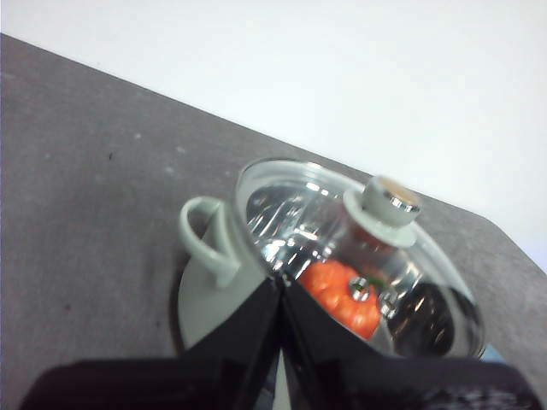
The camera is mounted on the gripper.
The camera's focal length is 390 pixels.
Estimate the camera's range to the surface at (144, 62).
28.2 in or so.
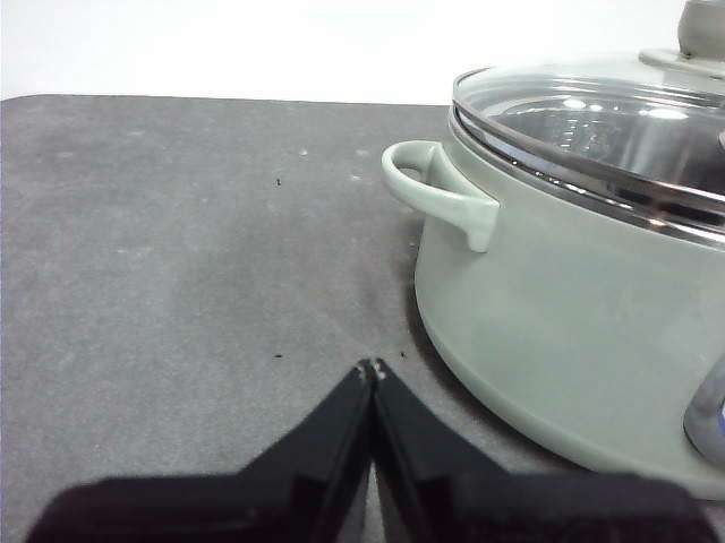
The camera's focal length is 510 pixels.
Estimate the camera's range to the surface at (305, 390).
11.0 in or so.
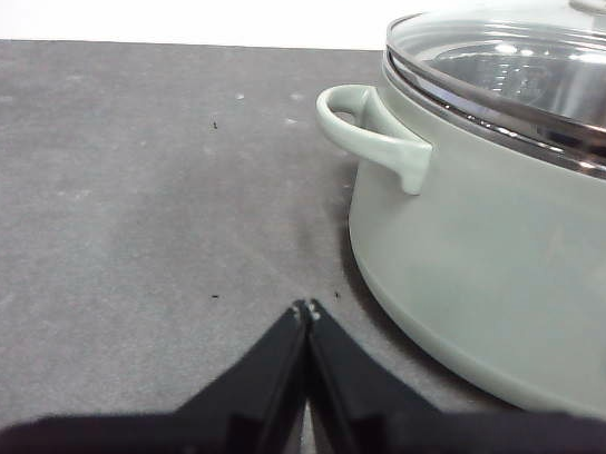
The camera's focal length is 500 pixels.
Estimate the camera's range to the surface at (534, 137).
7.2 in or so.
